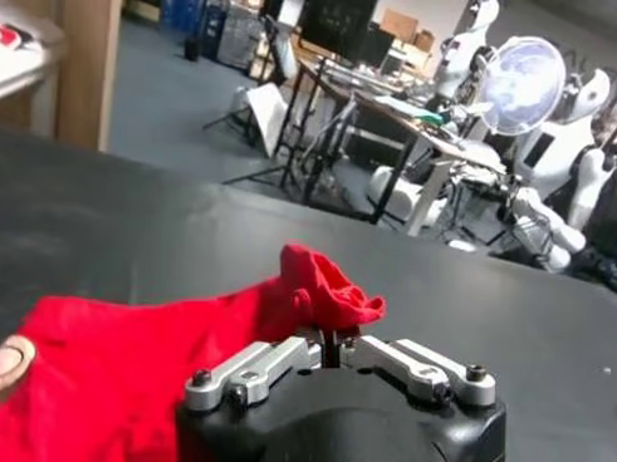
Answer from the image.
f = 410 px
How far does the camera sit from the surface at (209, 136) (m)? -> approx. 3.186 m
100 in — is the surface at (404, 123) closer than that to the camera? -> yes
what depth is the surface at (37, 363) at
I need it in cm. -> approx. 25.6 cm
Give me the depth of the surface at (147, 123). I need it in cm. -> approx. 298.2 cm
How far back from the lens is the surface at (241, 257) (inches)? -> approx. 18.0 in
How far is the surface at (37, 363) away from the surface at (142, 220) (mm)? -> approx. 217 mm
